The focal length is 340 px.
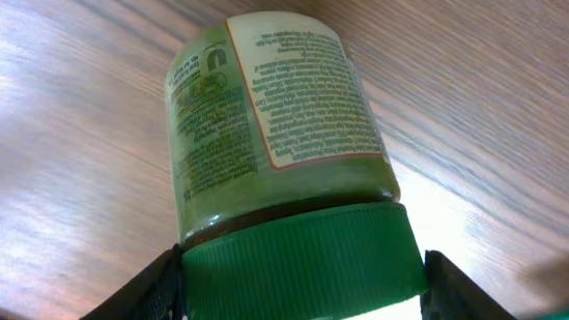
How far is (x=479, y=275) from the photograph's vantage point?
19.9 centimetres

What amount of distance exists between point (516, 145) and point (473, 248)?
6.7 cm

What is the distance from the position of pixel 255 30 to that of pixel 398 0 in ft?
0.271

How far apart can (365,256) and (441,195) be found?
0.421ft

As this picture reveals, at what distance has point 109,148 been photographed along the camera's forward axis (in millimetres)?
209

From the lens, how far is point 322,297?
0.067 meters

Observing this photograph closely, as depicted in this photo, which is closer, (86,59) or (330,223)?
(330,223)

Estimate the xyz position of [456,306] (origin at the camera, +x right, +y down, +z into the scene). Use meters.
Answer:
(0.033, 0.028, 0.063)

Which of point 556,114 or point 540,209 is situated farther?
point 540,209

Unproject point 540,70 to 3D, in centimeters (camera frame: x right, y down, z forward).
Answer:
(11.3, -3.9, 14.2)

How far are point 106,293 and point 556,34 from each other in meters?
0.338

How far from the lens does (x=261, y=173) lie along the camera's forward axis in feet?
0.252

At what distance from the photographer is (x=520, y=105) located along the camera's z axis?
150 millimetres

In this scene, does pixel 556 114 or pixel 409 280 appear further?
pixel 556 114

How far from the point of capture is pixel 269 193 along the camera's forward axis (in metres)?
0.075

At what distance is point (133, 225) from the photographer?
0.774 feet

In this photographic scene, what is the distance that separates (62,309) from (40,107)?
196 mm

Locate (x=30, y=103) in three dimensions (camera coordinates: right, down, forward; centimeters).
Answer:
(-15.2, -3.4, 20.5)

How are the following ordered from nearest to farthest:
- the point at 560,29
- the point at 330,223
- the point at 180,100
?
the point at 330,223 → the point at 180,100 → the point at 560,29

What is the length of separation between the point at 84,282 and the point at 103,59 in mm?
192

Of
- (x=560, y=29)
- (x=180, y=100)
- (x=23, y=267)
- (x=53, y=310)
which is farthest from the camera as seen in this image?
(x=53, y=310)

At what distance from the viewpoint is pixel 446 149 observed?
0.167 m

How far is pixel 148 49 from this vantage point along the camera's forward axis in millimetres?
174
